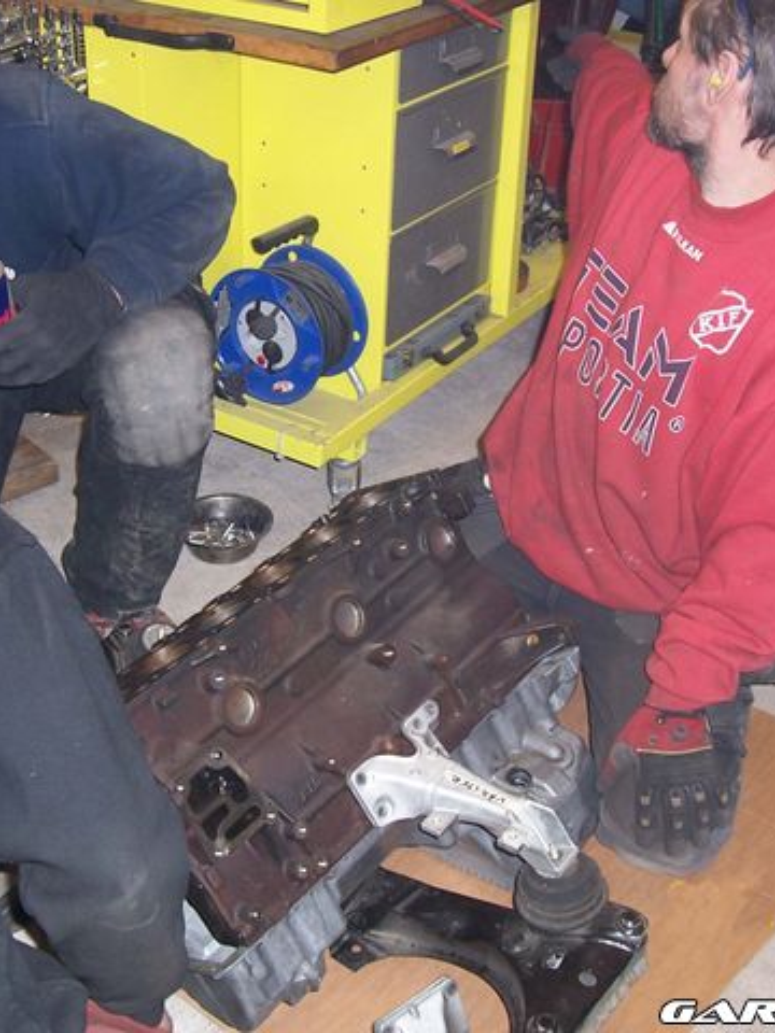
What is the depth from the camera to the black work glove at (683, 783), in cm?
154.0
